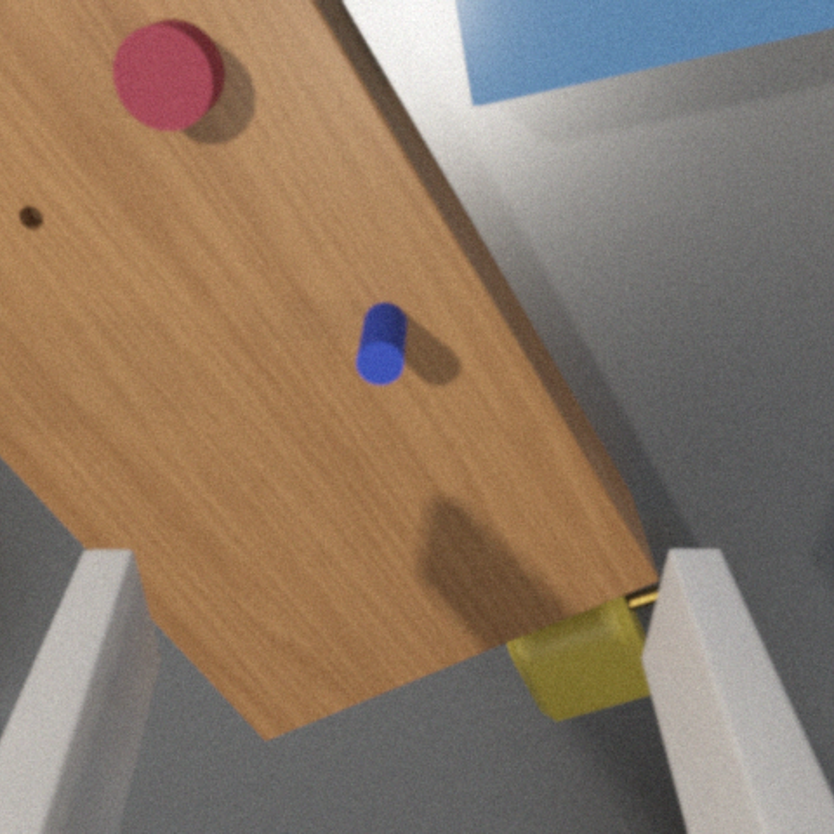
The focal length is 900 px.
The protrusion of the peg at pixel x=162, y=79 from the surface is 9 millimeters.
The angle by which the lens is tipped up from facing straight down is 29°.
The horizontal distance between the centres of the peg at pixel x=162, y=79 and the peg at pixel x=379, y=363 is 56 millimeters.
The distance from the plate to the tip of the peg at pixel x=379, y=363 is 18 millimeters.
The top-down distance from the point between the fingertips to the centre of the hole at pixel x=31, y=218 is 75 millimeters.
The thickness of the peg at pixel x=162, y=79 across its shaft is 16 millimeters.
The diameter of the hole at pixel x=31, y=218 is 5 millimeters.
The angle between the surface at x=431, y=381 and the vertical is 90°.
